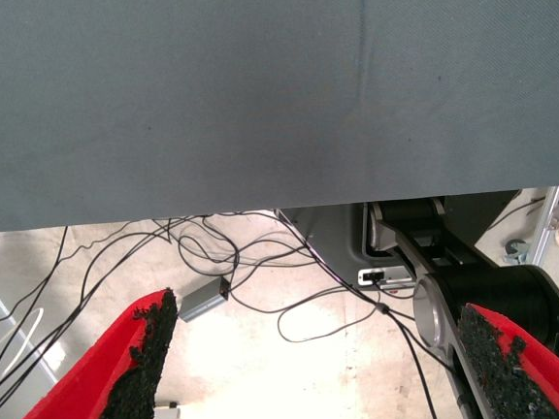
**Depth of the spot at 13,265 from the viewer?
a) 2.04 m b) 1.31 m**
b

**Next, the distance between the small grey box at 202,301 and the spot at 454,93.
a) 0.25 m b) 1.32 m c) 0.44 m d) 0.76 m**
b

**For this image, determine the depth of the small grey box at 202,301.
a) 0.68 m b) 1.41 m c) 2.96 m**
b

**Tell me which of the spot at 290,378 and the spot at 126,395 sits nearer to the lens.
a) the spot at 126,395 b) the spot at 290,378**
a

**What is the depth value of the spot at 145,234?
a) 1.28 m b) 3.21 m c) 2.03 m**
a

**In this picture, how far from the camera is the spot at 454,93?
a) 0.09 m b) 0.22 m c) 0.35 m d) 0.14 m**
b

**Depth estimate for the spot at 322,314, please.
a) 1.53 m b) 0.59 m c) 0.95 m d) 2.46 m**
a

**dist the spot at 13,265 to the spot at 305,294?
a) 0.34 m b) 0.72 m c) 0.50 m d) 1.05 m**
d

